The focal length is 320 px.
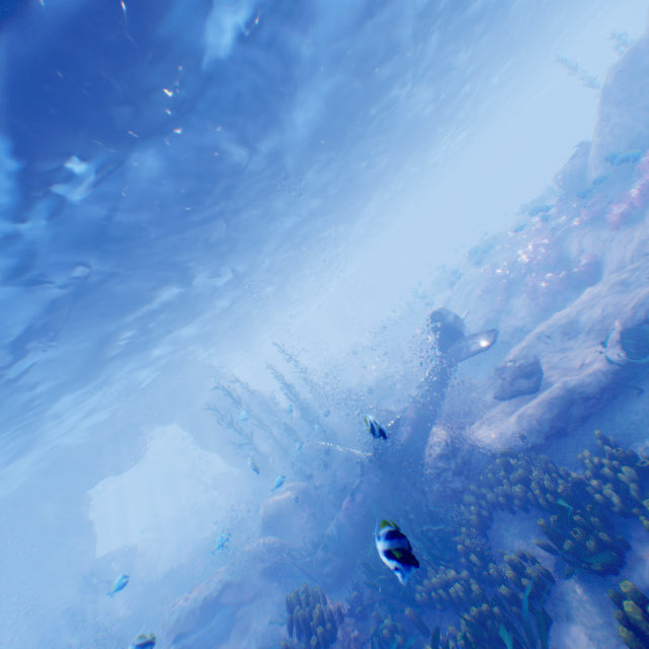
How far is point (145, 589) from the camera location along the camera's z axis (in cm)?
1970

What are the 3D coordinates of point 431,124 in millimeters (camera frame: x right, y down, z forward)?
(8340, -15613, 25297)

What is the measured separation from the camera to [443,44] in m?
16.2

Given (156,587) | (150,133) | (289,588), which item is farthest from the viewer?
(156,587)

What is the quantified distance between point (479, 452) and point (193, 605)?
40.3ft

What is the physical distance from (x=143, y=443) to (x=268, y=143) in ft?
98.3

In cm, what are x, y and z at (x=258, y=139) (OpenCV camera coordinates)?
(-239, -667, 1170)

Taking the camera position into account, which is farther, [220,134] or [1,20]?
[220,134]

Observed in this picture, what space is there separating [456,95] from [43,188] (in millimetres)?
27260

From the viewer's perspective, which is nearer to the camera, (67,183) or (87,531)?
(67,183)

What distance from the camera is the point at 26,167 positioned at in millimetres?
6934

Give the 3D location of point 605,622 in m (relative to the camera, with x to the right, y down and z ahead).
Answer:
(4.03, 4.26, 4.64)

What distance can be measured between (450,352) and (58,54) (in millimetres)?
13521

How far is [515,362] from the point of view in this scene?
390 inches

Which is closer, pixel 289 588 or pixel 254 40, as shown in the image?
pixel 254 40

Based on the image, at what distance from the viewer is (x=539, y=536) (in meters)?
6.38

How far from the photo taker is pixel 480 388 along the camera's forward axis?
38.7ft

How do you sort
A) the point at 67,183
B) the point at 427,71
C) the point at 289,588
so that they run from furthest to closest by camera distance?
1. the point at 427,71
2. the point at 289,588
3. the point at 67,183

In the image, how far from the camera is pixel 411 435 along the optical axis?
37.9 feet

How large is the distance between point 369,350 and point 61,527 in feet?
106

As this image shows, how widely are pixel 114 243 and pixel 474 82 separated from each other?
28005mm

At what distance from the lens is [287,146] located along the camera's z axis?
44.0 feet

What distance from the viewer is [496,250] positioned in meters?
26.3
